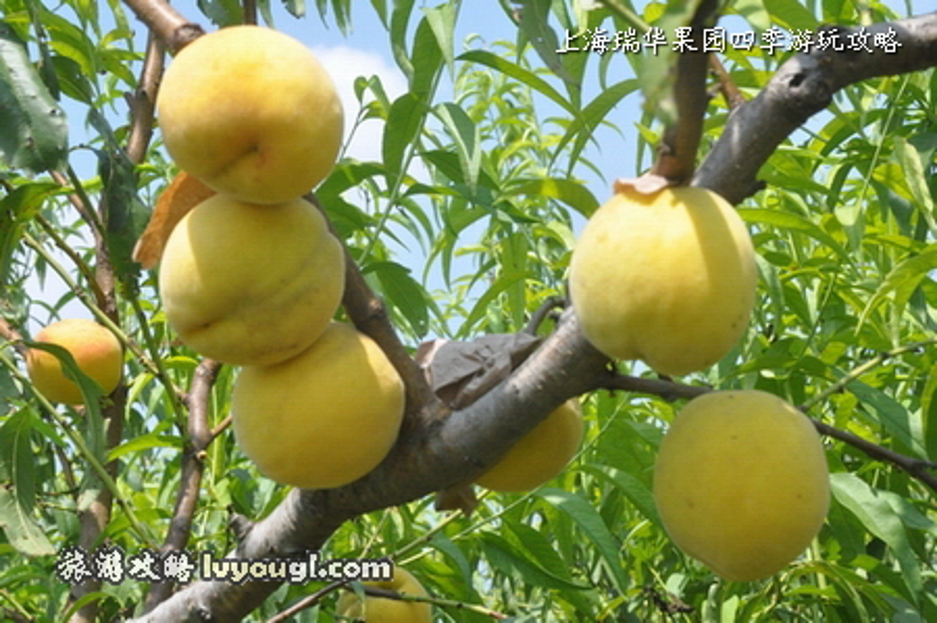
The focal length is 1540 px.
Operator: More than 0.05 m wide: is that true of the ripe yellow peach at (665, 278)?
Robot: yes
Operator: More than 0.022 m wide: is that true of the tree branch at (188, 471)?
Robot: no
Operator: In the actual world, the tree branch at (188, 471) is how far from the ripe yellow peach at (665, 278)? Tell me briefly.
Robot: The distance is about 0.383 m.
